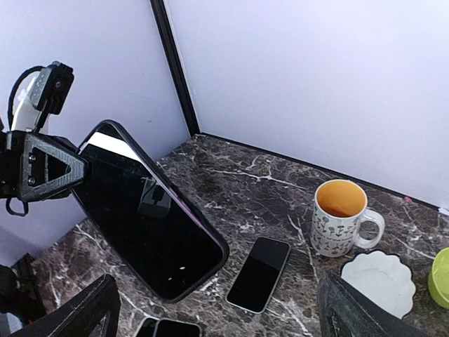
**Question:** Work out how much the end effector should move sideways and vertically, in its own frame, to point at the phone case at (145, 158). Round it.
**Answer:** It's 5 cm left and 2 cm up in the gripper's frame.

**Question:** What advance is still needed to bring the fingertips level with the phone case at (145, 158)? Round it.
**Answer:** About 9 cm.

